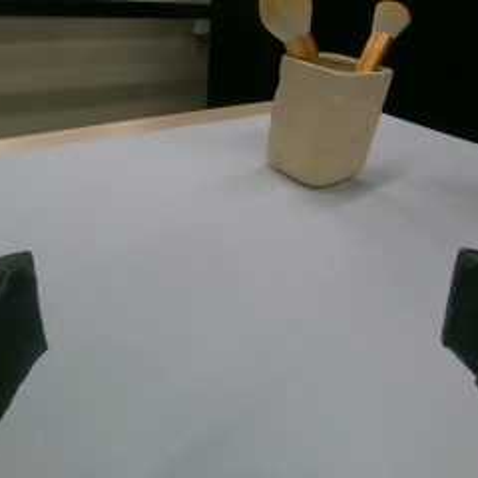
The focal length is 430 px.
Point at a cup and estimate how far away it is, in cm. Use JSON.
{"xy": [329, 98], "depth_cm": 36.8}
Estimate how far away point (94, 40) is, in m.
1.53
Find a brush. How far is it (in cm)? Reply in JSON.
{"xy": [291, 24], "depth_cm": 37.1}
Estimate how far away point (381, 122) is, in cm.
63.5
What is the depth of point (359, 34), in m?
0.96
